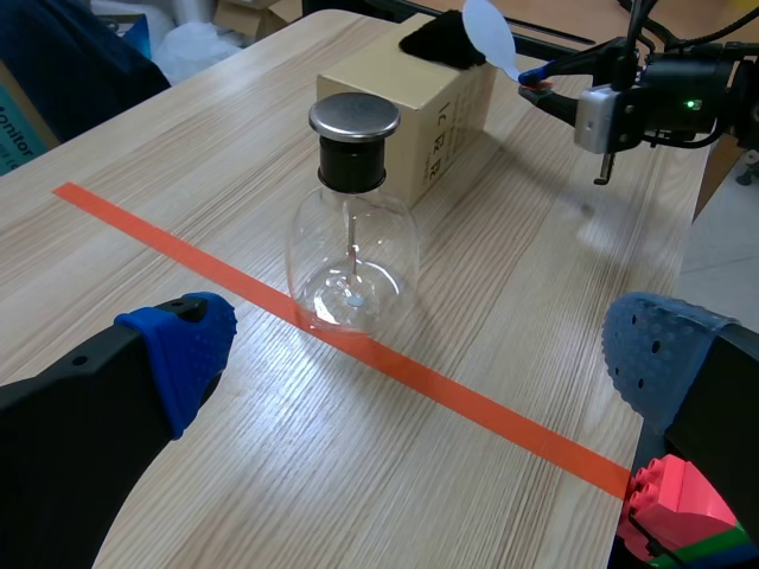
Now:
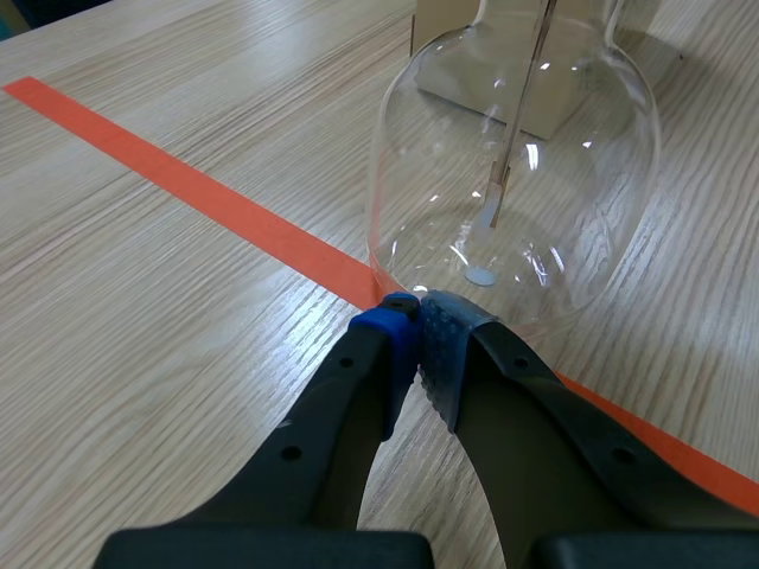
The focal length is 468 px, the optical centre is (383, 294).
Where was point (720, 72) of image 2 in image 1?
[522, 160]
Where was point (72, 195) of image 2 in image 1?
[115, 264]
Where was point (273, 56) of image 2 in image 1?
[232, 159]
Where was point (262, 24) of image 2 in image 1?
[224, 133]
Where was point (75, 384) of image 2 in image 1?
hidden
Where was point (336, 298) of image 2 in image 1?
[275, 316]
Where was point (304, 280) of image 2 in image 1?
[257, 308]
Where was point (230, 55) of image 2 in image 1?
[203, 159]
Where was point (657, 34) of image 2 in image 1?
[490, 131]
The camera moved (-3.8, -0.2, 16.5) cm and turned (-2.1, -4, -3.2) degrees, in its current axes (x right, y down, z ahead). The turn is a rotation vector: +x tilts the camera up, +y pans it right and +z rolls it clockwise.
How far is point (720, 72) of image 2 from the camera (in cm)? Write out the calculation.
Same point in image 1: (522, 160)
Lens distortion: small
Without the rotation = (522, 160) rotated by (2.1, 4, 3.2) degrees = (568, 147)
Shift in x = 568 − 720 = -152 px
Pixels from centre = 568 − 383 = 185 px
Depth = (focal length × move right − pixels from centre × move ahead) / shift = (468 × (-3.8) − 185 × 16.5) / (-152) = (-1778.4 − 3052.5) / (-152) = -4830.9 / (-152) = 31.8 cm
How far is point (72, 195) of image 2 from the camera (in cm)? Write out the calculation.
Same point in image 1: (115, 264)
Lens distortion: small
Without the rotation = (115, 264) rotated by (2.1, 4, 3.2) degrees = (158, 235)
Shift in x = 158 − 72 = 86 px
Pixels from centre = 158 − 383 = -225 px
Depth = (focal length × move right − pixels from centre × move ahead) / shift = (468 × (-3.8) − (-225) × 16.5) / 86 = (-1778.4 − (-3712.5)) / 86 = 1934.1 / 86 = 22.5 cm
